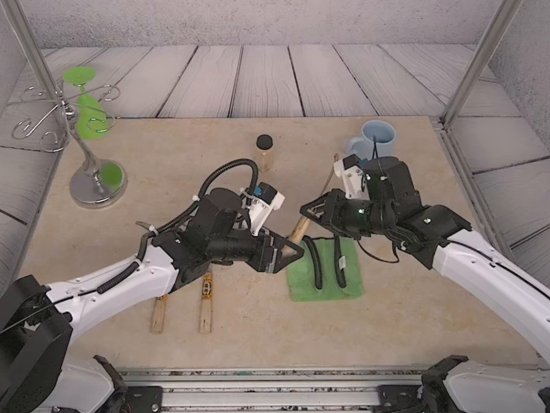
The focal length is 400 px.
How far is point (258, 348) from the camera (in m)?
0.824
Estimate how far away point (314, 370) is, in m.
0.815
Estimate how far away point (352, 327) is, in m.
0.848
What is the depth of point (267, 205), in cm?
71.8
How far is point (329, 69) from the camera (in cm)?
113.9
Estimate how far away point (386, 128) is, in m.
1.112
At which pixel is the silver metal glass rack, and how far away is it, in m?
(95, 182), 1.070 m
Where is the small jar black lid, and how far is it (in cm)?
(264, 141), 105.5 cm
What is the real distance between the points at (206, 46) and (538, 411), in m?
0.949
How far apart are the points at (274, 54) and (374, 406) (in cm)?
83.2
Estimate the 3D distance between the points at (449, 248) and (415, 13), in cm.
69.2
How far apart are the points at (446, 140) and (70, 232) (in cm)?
108.6
